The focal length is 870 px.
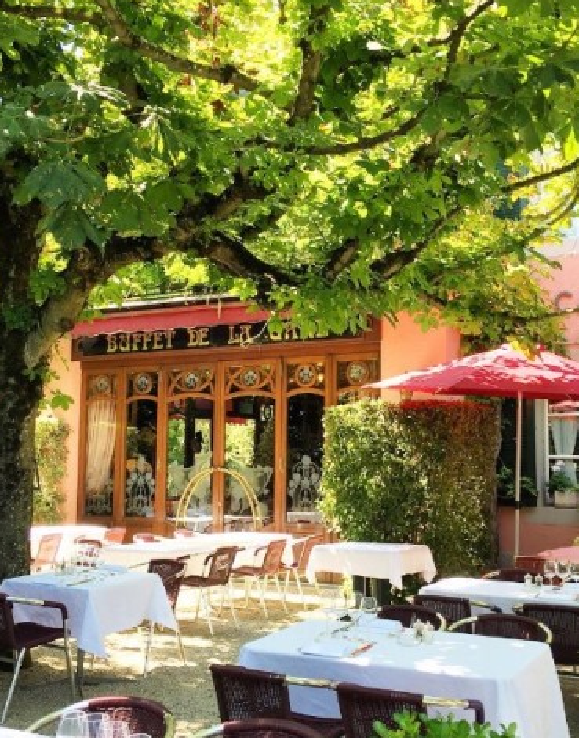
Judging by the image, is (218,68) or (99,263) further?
(99,263)

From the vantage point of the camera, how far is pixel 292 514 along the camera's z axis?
1276 cm

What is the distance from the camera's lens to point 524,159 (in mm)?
4055

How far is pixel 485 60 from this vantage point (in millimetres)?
4477

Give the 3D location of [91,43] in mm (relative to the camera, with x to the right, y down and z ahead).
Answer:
(-1441, -2370, 6426)

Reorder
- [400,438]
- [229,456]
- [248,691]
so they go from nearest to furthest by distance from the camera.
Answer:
[248,691]
[400,438]
[229,456]

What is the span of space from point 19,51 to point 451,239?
455cm

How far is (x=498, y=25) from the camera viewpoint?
456 centimetres

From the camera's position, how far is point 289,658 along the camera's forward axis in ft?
15.0

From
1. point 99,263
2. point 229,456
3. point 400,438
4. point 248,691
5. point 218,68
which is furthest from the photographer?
point 229,456

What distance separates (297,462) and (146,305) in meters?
3.61

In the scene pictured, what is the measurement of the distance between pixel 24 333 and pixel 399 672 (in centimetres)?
438

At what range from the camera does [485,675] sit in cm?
410

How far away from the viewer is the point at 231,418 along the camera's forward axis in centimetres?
1342

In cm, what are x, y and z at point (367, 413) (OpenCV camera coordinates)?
(97, 56, 1076)

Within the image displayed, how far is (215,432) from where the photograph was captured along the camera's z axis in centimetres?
1348

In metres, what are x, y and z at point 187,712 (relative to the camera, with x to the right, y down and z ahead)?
(-0.72, 2.44, 6.08)

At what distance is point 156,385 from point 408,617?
9.02 m

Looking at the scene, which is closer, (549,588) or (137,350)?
(549,588)

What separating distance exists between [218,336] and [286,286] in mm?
6236

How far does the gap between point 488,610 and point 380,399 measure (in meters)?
4.72

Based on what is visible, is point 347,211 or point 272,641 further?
point 347,211

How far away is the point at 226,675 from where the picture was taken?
4.13 metres
